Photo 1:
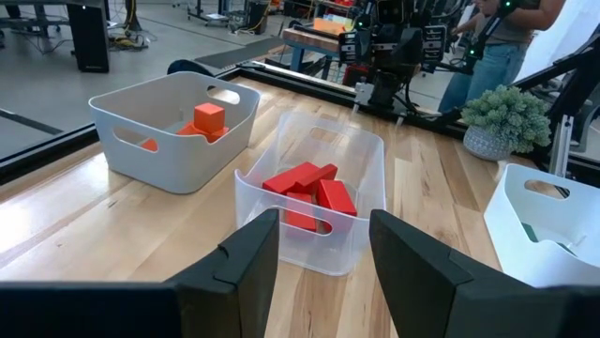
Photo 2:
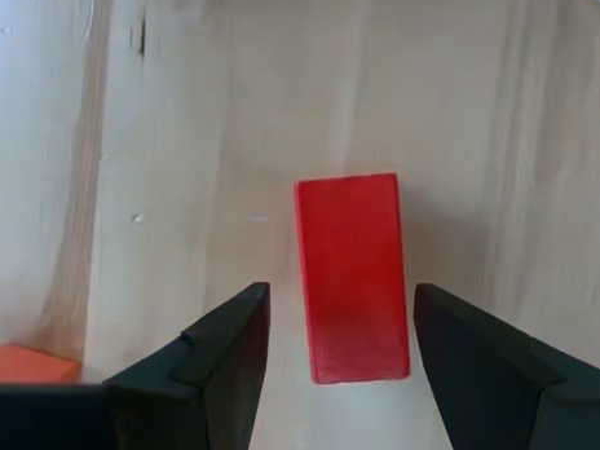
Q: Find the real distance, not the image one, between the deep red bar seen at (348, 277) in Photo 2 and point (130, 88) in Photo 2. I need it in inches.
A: approx. 4.0 inches
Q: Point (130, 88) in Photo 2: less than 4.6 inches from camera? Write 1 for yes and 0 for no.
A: 0
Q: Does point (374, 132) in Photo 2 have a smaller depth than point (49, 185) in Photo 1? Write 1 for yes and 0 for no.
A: 1
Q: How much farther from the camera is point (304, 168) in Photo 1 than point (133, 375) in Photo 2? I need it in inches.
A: 14.0 inches
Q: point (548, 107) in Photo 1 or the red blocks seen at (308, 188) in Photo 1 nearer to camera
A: the red blocks seen at (308, 188) in Photo 1
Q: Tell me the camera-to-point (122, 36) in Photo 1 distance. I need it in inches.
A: approx. 134.6 inches
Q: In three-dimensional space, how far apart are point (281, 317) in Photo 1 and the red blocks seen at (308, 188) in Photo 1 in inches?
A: approx. 6.5 inches
